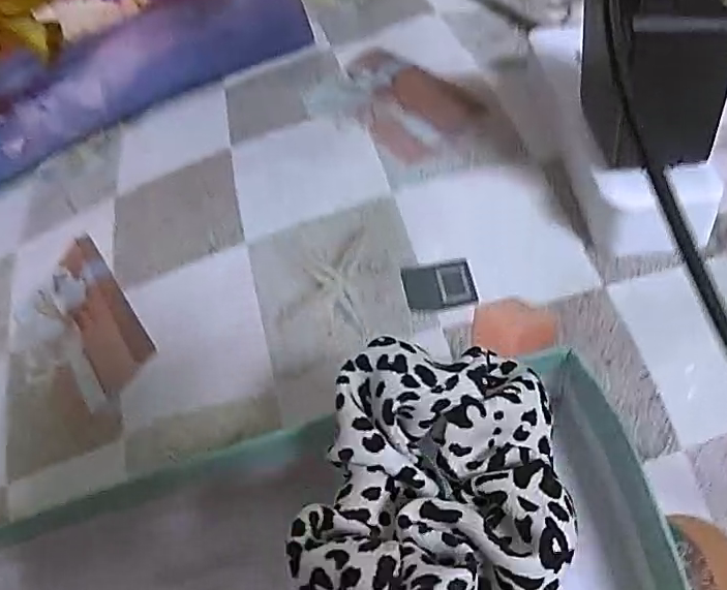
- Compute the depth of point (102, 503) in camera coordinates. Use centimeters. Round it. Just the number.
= 19
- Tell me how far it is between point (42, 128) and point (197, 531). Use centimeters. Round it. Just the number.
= 27
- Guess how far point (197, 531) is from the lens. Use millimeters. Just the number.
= 193
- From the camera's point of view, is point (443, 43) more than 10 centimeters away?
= yes
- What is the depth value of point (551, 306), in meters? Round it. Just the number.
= 0.22
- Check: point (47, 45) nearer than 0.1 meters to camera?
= no
